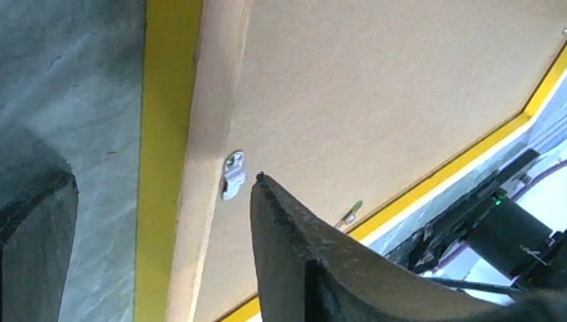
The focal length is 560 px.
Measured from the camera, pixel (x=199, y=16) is 118 mm away.
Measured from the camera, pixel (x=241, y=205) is 209 mm away.
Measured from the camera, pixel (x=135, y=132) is 152 mm away.
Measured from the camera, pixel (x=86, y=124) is 136 mm away.
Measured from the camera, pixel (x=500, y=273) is 629 mm away.
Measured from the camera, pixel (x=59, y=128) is 129 mm away.
